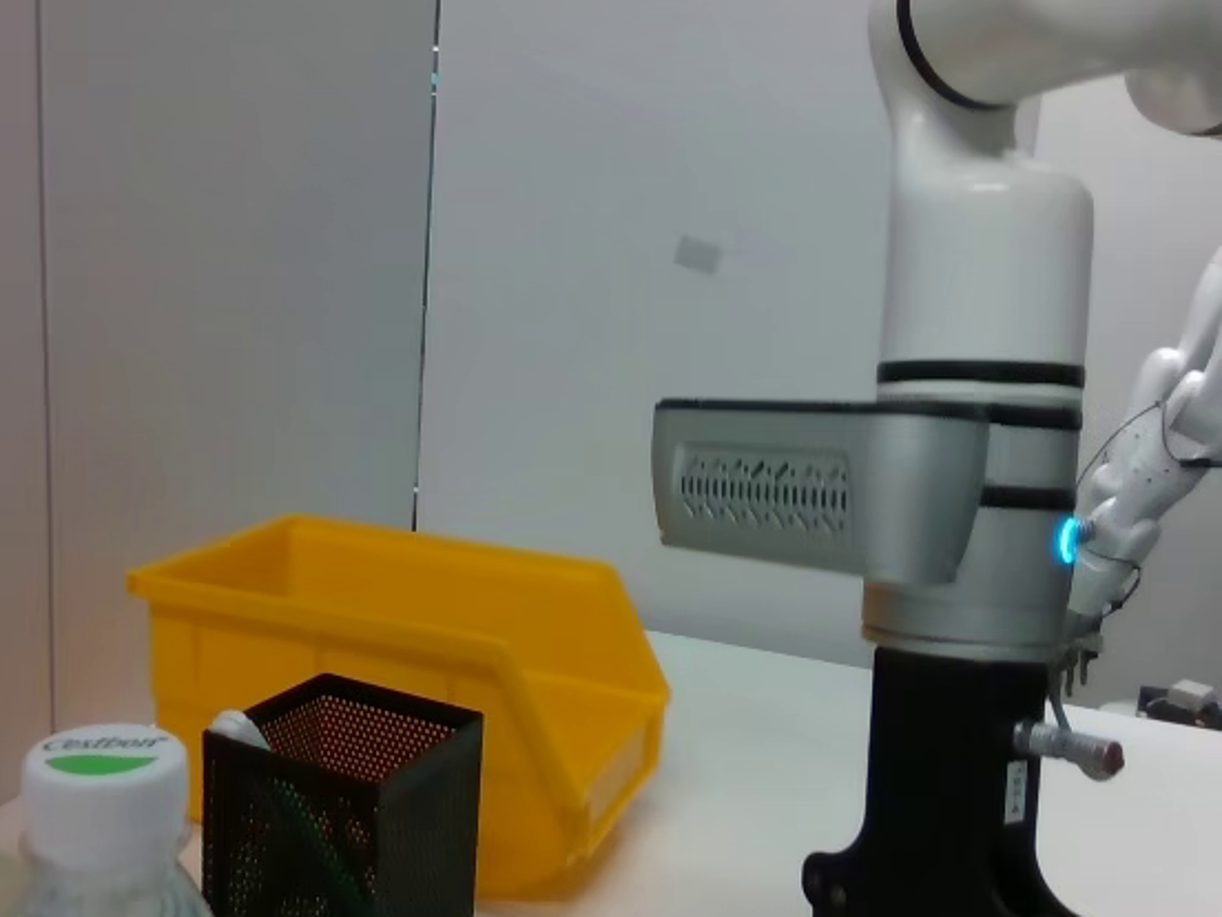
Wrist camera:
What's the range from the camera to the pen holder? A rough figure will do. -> 0.43 metres.
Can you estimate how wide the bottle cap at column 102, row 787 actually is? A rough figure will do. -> 0.03 metres.
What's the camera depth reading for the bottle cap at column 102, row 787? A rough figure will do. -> 0.25 metres.
